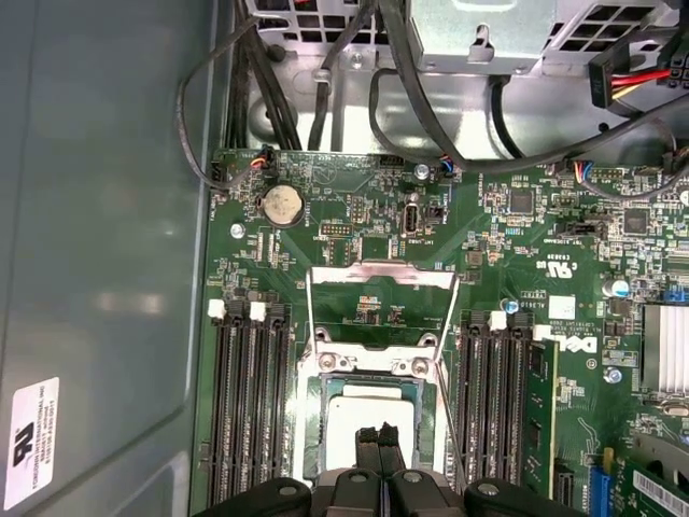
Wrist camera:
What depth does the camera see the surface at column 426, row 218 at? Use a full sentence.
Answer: The scene depth at the surface at column 426, row 218 is 21.8 cm.
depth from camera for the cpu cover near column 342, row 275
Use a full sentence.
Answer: The cpu cover near column 342, row 275 appears at a camera distance of 17.1 cm.
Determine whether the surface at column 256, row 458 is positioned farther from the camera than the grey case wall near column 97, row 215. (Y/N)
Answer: Y
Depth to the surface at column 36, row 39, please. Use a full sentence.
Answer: The surface at column 36, row 39 sits 10.7 cm from the camera.
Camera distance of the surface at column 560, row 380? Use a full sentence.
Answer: The distance from the camera to the surface at column 560, row 380 is 21.5 cm.
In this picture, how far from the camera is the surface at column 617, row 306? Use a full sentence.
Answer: The surface at column 617, row 306 lies at roughly 21.1 cm from the camera.
